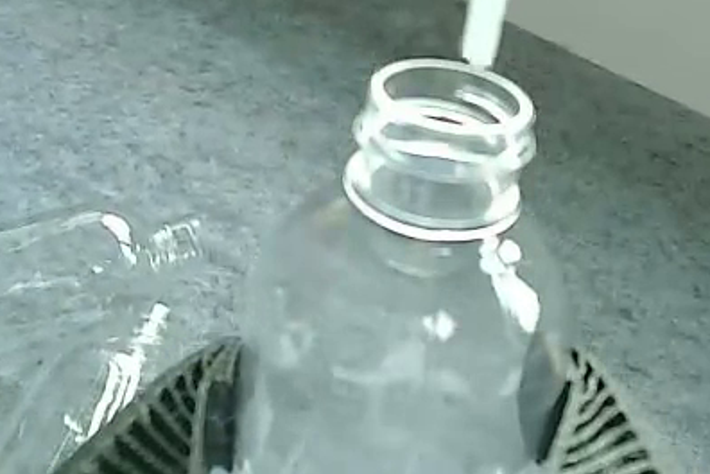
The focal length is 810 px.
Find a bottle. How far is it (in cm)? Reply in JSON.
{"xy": [406, 298], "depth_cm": 10.1}
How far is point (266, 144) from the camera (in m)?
0.350
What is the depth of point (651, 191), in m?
0.388
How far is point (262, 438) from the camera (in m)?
0.115
